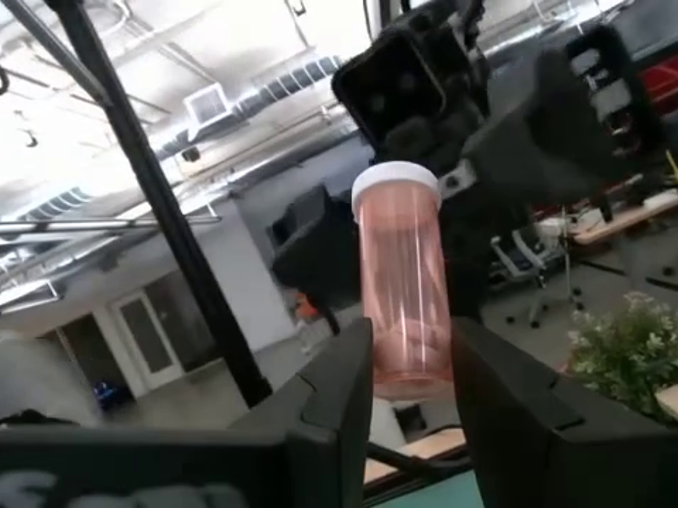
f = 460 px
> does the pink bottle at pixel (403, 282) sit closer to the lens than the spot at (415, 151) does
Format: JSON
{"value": true}
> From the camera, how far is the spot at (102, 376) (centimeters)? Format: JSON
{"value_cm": 533.9}
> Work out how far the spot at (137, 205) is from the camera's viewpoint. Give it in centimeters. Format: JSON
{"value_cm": 488.4}
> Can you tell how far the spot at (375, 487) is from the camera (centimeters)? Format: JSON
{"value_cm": 80.8}
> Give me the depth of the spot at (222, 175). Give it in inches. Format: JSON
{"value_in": 192.7}
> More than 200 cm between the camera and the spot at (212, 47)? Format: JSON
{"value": true}
